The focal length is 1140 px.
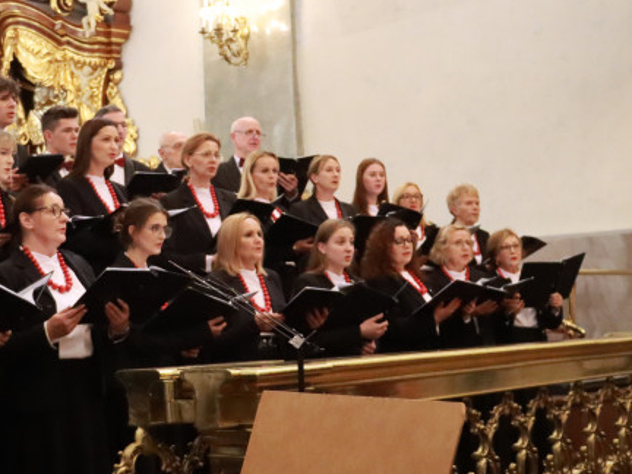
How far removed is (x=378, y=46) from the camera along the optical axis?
983 centimetres

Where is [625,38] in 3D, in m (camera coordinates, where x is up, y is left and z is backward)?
(1.40, -2.17, -8.51)

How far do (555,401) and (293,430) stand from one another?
97.9 inches

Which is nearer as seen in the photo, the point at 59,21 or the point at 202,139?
the point at 202,139

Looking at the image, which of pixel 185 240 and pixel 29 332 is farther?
pixel 185 240

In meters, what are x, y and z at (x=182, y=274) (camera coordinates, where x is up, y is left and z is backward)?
(-0.13, 0.48, -4.09)

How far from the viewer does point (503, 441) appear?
6.67 metres

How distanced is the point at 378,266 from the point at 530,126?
11.7 ft

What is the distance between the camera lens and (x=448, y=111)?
940 cm

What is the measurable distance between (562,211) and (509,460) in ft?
8.78

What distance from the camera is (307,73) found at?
1036cm

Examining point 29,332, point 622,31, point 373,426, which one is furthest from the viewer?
point 622,31

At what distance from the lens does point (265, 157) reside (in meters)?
6.13

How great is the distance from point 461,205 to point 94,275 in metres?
3.12

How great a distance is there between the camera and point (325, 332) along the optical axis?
5070mm

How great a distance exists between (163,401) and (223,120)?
25.1ft

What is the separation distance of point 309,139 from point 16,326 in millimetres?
6722

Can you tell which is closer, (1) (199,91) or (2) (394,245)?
(2) (394,245)

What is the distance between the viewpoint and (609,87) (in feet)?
28.2

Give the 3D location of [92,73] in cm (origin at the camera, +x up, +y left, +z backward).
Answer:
(169, 230, -1166)

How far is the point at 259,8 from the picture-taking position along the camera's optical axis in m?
10.5

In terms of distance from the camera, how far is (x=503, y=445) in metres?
6.68

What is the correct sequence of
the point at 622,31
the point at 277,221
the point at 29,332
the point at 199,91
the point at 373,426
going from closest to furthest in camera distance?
the point at 373,426
the point at 29,332
the point at 277,221
the point at 622,31
the point at 199,91
